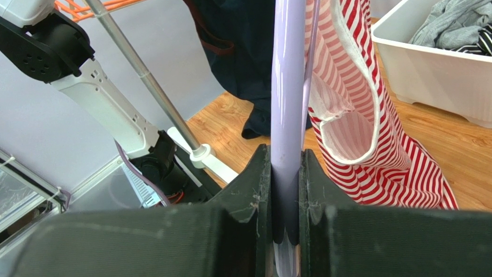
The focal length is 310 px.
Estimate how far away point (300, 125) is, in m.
0.114
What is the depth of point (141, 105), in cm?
90.3
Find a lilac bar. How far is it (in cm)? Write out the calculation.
Position in the image: (287, 66)
Endpoints: (272, 114), (301, 115)
Size in pixels = sqrt((301 - 272)^2 + (115 - 114)^2) = 29 px
Real size: about 1.1 cm
Depth = focal length * real size / size in pixels = 310 * 1.1 / 29 = 11.8 cm
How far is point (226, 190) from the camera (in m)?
0.088
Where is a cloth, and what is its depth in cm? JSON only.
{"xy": [472, 7], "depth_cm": 55.8}
